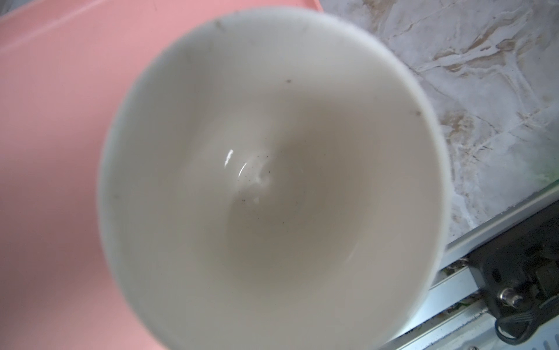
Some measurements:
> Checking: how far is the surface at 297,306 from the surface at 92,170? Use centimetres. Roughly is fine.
17
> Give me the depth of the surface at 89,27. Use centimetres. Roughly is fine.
15
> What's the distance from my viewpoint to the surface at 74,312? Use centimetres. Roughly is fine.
15
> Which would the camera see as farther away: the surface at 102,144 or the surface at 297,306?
surface at 102,144
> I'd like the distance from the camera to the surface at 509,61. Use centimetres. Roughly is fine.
16
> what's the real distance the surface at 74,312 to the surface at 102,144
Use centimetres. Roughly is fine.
12
